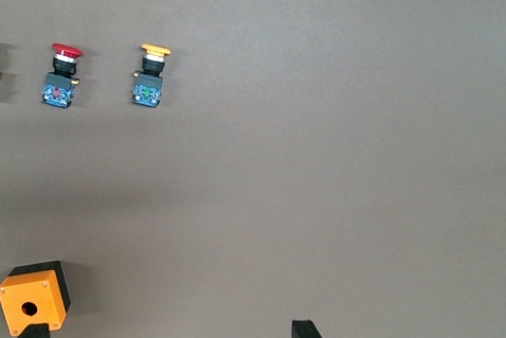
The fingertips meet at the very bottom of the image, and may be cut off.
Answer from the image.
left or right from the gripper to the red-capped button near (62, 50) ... left
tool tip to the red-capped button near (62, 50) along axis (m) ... 0.38
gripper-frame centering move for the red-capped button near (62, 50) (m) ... 0.16 left, 0.18 up
